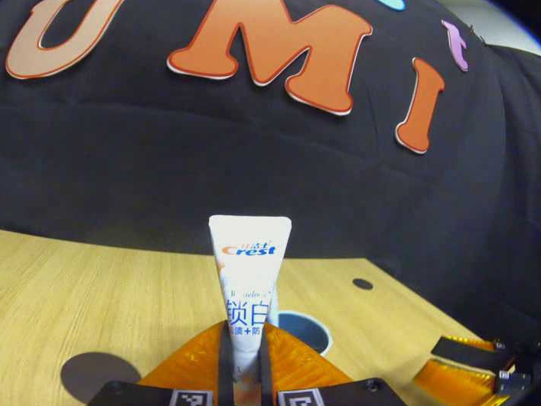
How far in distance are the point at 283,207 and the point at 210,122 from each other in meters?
0.26

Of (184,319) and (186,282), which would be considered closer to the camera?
(184,319)

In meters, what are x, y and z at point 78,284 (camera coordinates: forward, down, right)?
(0.306, 0.156, -0.331)

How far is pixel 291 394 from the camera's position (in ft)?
0.19

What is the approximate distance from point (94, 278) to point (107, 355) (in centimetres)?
19.9

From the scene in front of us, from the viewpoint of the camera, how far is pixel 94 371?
0.16 metres

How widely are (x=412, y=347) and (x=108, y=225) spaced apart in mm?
683

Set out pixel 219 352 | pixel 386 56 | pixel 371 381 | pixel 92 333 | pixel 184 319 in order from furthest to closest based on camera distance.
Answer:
pixel 386 56, pixel 184 319, pixel 92 333, pixel 219 352, pixel 371 381

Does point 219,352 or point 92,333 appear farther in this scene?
point 92,333

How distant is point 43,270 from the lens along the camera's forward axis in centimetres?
29.3

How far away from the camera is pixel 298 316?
249 millimetres

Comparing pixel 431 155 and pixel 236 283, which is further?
pixel 431 155

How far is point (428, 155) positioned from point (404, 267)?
49.3cm

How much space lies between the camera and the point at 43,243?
0.37 meters

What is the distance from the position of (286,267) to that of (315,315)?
192mm

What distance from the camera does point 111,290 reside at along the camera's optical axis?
0.33 m

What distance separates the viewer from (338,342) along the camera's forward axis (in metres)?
0.34

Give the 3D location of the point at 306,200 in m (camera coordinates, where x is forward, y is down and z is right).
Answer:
(0.570, -0.008, 0.085)

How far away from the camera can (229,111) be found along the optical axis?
43.1 cm

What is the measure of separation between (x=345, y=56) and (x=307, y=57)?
0.351 ft

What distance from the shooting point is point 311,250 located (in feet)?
2.12

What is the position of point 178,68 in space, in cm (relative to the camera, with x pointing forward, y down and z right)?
(36.0, -28.2, -15.5)

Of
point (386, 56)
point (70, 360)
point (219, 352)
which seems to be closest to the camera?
point (219, 352)
